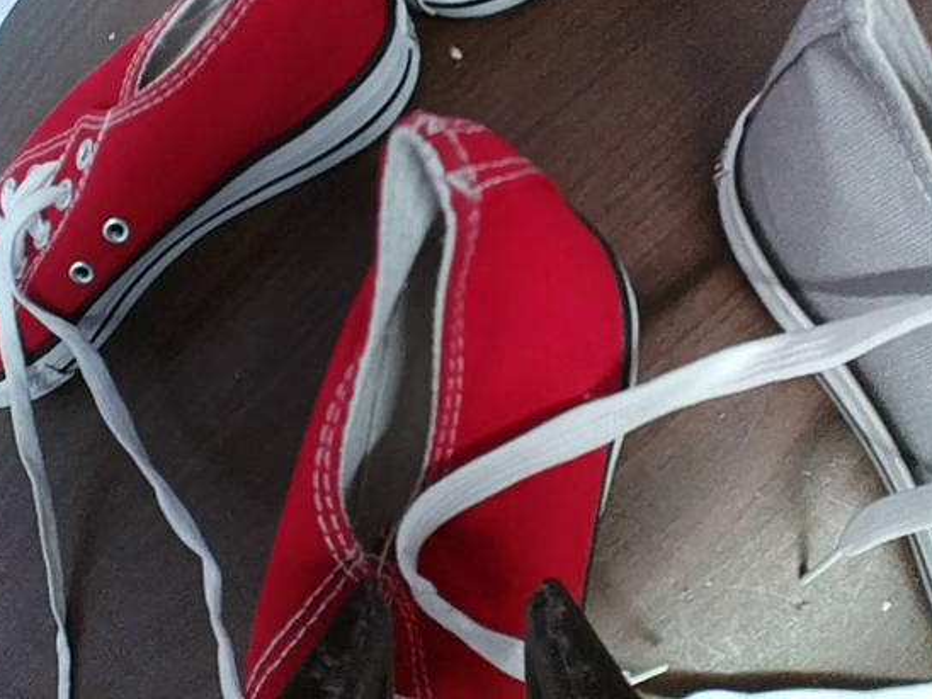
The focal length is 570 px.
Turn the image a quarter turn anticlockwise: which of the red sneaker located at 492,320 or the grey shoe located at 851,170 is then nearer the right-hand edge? the red sneaker
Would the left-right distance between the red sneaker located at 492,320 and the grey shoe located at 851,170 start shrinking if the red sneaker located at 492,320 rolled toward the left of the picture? no
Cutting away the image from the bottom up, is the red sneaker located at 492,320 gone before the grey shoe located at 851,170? yes
